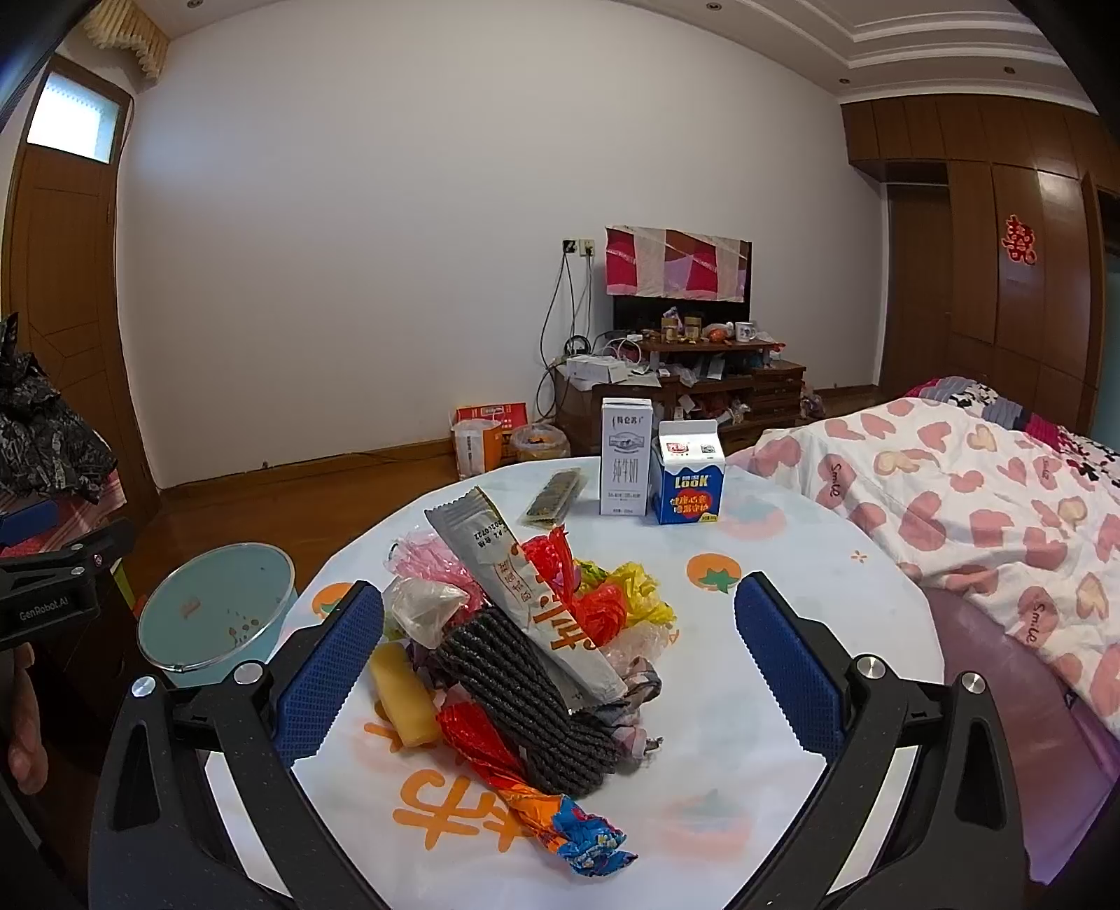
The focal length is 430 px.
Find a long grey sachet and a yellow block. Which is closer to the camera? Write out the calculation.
Long grey sachet: pixel (519, 589), depth ≈ 20.7 cm
Yellow block: pixel (403, 694), depth ≈ 23.0 cm
Compare the depths: 20.7 < 23.0
Answer: long grey sachet
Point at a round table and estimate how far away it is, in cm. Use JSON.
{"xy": [869, 612], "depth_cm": 29.0}
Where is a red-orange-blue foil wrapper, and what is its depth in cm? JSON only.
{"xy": [554, 813], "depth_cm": 15.6}
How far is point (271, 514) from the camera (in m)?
1.646
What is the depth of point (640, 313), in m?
2.126
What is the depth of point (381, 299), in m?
1.843
